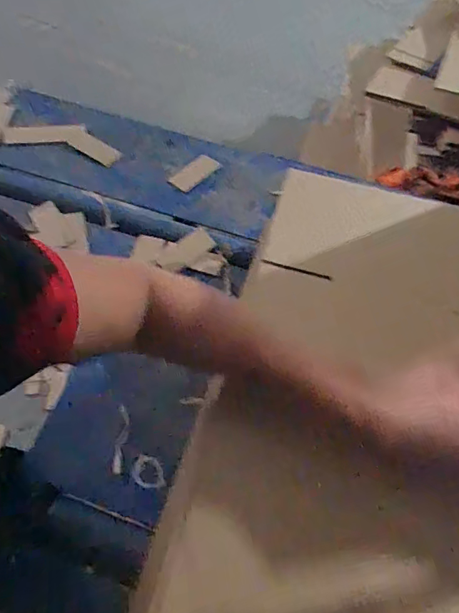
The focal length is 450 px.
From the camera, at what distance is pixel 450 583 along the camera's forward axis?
33.7cm

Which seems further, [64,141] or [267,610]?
[64,141]

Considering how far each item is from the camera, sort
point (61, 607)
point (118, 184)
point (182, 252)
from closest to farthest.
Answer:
point (61, 607), point (182, 252), point (118, 184)

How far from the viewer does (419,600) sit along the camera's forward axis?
33.4 centimetres

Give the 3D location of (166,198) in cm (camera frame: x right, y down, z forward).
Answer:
(-9.5, -16.3, 66.4)

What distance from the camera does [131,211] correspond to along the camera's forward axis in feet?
2.147

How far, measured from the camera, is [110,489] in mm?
465

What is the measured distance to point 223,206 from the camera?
2.131 feet

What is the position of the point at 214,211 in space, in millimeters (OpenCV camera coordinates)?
(-23, -140, 650)

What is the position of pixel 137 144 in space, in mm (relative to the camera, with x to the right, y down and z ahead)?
(-148, -262, 715)

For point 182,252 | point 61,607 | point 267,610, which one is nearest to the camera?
point 267,610

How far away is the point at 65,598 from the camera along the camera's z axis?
1.410ft

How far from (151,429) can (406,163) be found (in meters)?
1.255

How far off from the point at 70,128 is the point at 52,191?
0.122 meters

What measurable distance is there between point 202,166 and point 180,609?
1.816 feet

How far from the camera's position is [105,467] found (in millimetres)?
474

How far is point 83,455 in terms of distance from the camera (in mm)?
476

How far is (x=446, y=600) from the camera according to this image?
0.332 metres

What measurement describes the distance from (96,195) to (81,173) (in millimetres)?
59

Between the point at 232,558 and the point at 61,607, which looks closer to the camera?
the point at 232,558

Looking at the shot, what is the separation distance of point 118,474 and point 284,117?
184.3 cm

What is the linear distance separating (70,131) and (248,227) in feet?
1.109

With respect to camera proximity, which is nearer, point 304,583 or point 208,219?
point 304,583
